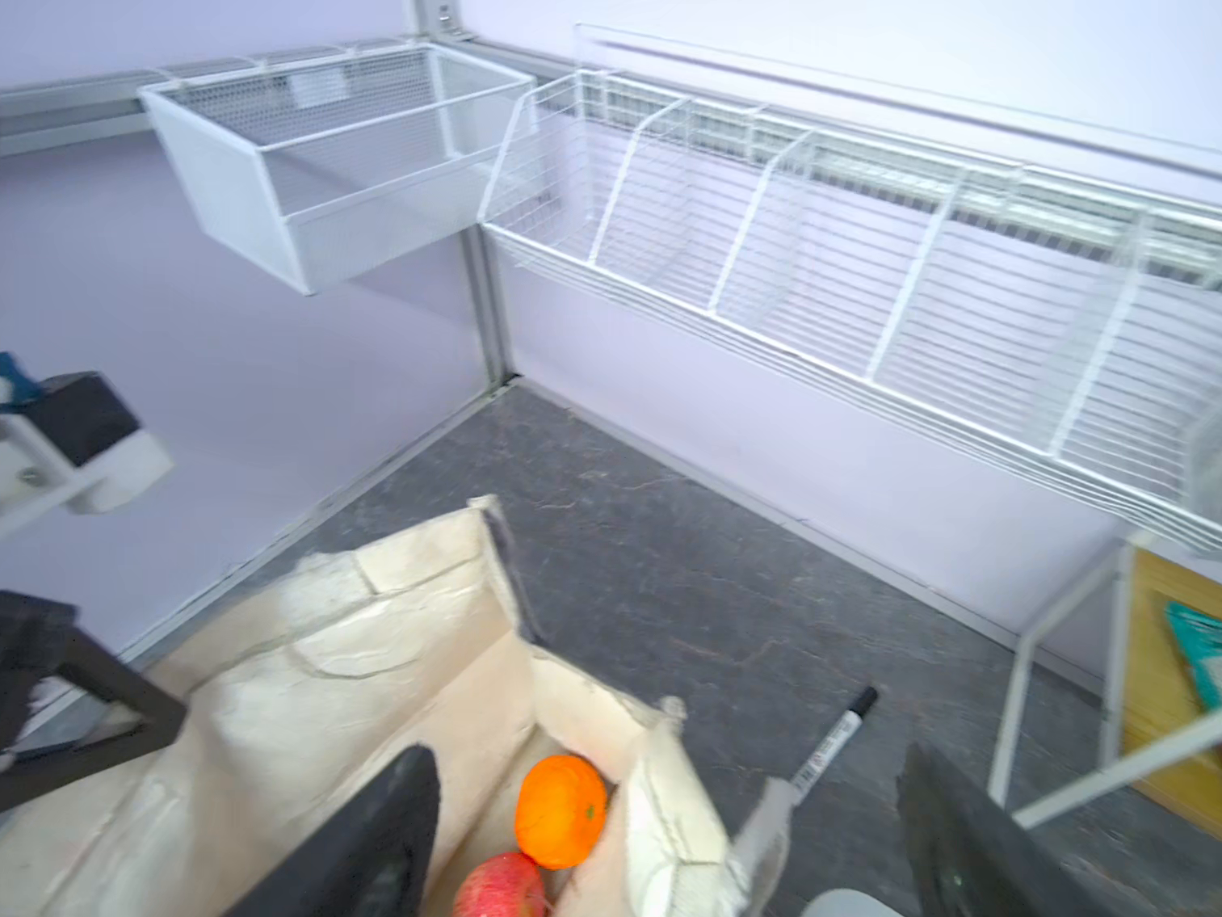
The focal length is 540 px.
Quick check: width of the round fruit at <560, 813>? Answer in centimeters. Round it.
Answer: The round fruit at <560, 813>: about 6 centimeters.
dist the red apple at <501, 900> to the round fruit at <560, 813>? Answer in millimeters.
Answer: About 58 millimeters apart.
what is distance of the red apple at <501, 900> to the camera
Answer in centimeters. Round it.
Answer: Around 35 centimeters.
